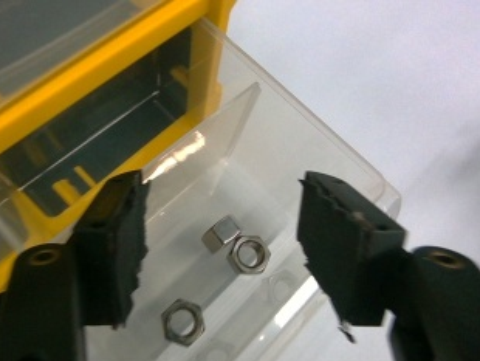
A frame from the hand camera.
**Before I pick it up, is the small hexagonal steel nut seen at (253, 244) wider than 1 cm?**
yes

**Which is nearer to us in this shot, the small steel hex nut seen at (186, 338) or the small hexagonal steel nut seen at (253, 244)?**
the small steel hex nut

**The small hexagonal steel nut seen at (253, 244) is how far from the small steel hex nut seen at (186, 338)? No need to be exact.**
around 0.06 m

